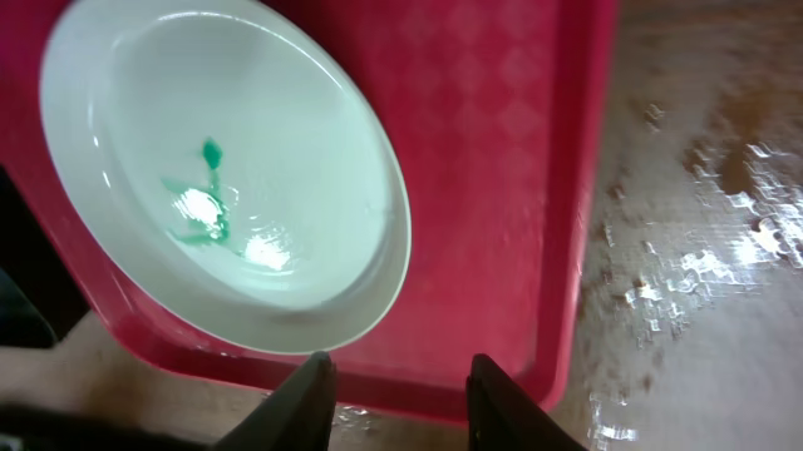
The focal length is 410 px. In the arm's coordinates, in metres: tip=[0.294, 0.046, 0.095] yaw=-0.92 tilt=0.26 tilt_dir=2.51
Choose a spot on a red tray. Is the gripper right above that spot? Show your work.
Red tray: pixel (478, 73)
Going straight down, the gripper lands at: (455, 197)
Gap right in the picture ≈ 0.005 m
Gap up in the picture ≈ 0.053 m
Picture right, in the arm's axes = (cos(yaw), sin(yaw)) = (cos(-0.92), sin(-0.92)) = (0.606, -0.796)
Picture up, in the arm's axes = (-sin(yaw), cos(yaw)) = (0.796, 0.606)
Move = gap right * picture right + gap up * picture up = 0.005 * (0.606, -0.796) + 0.053 * (0.796, 0.606) = (0.045, 0.028) m
Target = tip + move = (0.294, 0.046) + (0.045, 0.028) = (0.339, 0.074) m
Length of the move = sqrt(0.045^2 + 0.028^2) = 0.053 m
Lined up (within 0.02 m)? 0.053 >= 0.02, so no
